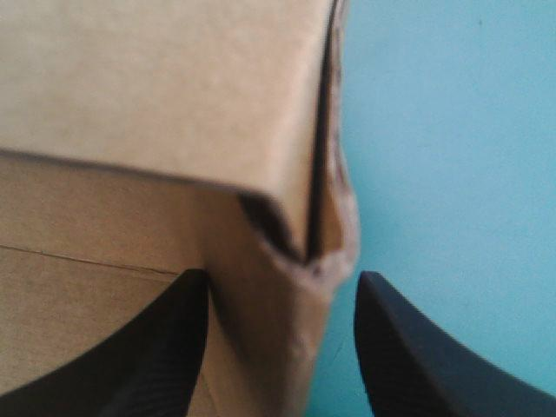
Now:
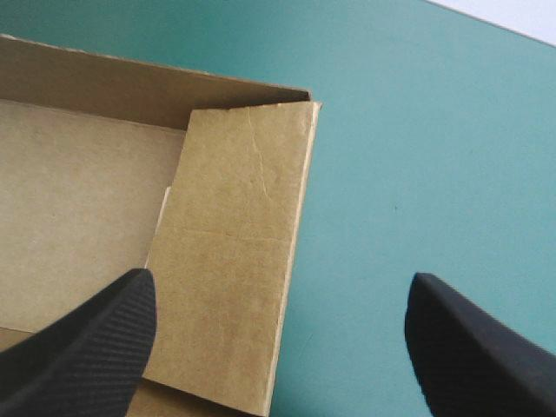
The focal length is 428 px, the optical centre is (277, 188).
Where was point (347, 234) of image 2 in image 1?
[398, 82]
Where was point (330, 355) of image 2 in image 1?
[379, 260]
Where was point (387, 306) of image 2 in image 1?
[463, 185]
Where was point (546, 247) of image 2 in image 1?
out of view
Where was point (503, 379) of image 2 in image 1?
on the gripper
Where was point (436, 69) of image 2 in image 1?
out of view
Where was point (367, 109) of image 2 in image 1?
out of view
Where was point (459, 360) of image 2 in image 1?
on the gripper
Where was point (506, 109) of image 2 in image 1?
out of view
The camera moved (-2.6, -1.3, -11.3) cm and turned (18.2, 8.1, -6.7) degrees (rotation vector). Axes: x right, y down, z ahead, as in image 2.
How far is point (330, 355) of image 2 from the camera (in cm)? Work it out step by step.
Match in image 1: (379, 260)
Lens distortion: small
With the camera's turn undone = (379, 260) rotated by (-18.2, -8.1, 6.7) degrees = (306, 419)
Parallax in y = 419 - 355 = 64 px
Pixels from centre = 419 - 188 = 231 px
Depth = (focal length * move down - pixels from centre * move ahead) / parallax = (428 * (-1.3) - 231 * (-11.3)) / 64 = (-556.4 - (-2610.3)) / 64 = 2053.9 / 64 = 32.1 cm
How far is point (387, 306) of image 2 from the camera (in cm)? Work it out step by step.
Match in image 1: (463, 185)
Lens distortion: small
With the camera's turn undone = (463, 185) rotated by (-18.2, -8.1, 6.7) degrees = (394, 341)
Parallax in y = 341 - 306 = 35 px
Pixels from centre = 341 - 188 = 153 px
Depth = (focal length * move down - pixels from centre * move ahead) / parallax = (428 * (-1.3) - 153 * (-11.3)) / 35 = (-556.4 - (-1728.9)) / 35 = 1172.5 / 35 = 33.5 cm
